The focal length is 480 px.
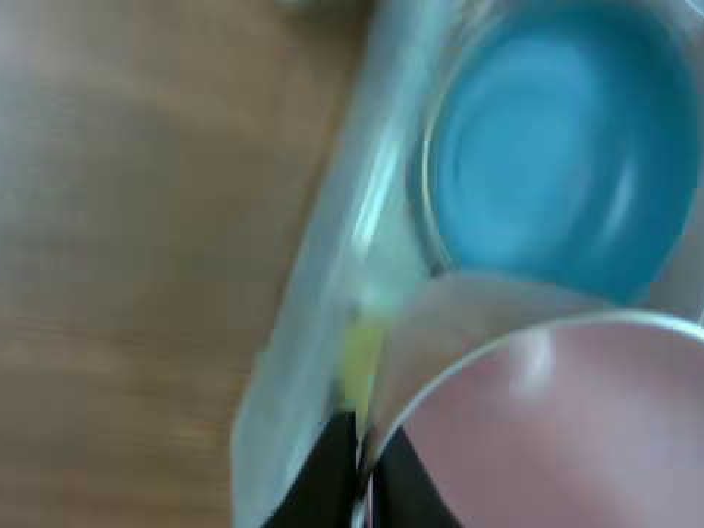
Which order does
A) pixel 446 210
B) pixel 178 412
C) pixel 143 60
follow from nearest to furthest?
1. pixel 143 60
2. pixel 178 412
3. pixel 446 210

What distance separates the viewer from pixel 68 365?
0.262 meters

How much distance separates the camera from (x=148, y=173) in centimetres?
26.5

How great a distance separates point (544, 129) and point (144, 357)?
0.288 metres

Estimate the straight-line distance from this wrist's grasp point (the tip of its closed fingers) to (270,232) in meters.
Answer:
0.210

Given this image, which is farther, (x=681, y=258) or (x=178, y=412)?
(x=681, y=258)

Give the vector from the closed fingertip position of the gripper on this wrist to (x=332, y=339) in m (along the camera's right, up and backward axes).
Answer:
(-0.015, -0.015, -0.217)

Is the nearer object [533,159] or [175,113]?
[175,113]

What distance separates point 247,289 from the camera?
290 mm

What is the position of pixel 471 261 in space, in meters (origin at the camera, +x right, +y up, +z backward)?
(0.082, 0.001, -0.324)

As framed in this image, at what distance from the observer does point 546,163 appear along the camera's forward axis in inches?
12.68

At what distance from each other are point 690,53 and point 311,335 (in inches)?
11.86

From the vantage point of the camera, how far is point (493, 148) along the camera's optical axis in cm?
31.2

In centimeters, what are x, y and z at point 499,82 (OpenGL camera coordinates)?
(9.2, 11.3, -29.4)

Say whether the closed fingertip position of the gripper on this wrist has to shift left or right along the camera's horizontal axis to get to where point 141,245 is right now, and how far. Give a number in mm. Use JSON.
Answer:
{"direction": "left", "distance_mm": 119}

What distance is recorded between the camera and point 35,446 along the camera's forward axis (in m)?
0.261

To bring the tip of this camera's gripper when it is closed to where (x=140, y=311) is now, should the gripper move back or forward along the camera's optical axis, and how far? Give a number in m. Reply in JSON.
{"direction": "forward", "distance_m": 0.176}

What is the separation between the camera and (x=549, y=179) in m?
0.326

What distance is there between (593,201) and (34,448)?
14.86 inches

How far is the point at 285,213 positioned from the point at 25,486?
8.10 inches

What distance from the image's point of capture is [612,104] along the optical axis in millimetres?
307

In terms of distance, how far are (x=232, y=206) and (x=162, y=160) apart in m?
0.045

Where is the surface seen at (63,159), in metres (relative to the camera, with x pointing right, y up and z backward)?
(-0.149, 0.054, -0.250)

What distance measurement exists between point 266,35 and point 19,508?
11.62 inches

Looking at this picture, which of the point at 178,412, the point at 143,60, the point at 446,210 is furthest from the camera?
the point at 446,210

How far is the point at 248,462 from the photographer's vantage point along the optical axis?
303 millimetres

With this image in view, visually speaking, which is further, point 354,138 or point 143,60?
point 354,138
